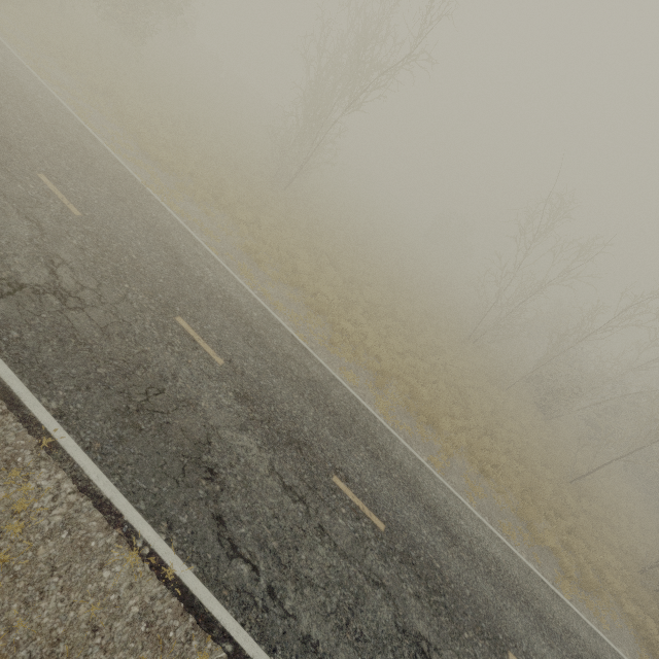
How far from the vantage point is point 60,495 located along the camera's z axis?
5152 millimetres

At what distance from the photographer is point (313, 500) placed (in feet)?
24.7

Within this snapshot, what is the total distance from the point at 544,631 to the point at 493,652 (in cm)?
275

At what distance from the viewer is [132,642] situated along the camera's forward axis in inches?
181

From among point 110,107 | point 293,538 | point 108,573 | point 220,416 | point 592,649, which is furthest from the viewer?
point 110,107

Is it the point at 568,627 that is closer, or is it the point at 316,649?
the point at 316,649

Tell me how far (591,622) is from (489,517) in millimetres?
4532

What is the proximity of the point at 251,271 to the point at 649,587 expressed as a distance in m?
23.2

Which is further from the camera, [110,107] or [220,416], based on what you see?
[110,107]

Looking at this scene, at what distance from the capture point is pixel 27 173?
29.8 feet

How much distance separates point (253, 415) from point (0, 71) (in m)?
15.5

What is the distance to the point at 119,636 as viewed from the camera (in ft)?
14.9

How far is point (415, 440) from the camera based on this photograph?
40.3ft

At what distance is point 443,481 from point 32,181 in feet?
50.3

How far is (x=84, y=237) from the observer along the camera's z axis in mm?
8773

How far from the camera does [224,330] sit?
380 inches

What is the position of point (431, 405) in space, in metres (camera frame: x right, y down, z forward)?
(4.68, 3.46, 15.05)

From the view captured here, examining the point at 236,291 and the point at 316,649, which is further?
the point at 236,291

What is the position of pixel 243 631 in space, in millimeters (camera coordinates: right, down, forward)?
(-1376, 4837, 5273)

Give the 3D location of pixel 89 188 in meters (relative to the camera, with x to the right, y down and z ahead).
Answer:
(-7.48, -4.38, 10.26)

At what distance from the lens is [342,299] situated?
16859mm

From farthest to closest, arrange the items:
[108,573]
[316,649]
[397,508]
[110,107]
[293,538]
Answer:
[110,107]
[397,508]
[293,538]
[316,649]
[108,573]
